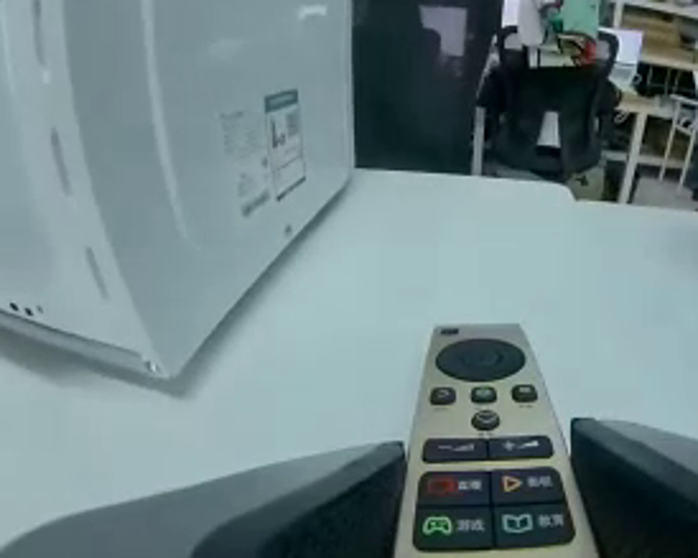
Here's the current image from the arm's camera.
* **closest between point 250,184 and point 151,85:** Point 151,85.
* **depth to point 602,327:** 199 mm.
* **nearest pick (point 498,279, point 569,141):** Point 498,279.
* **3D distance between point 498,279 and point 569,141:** 1566 mm.
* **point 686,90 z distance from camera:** 2080 mm.
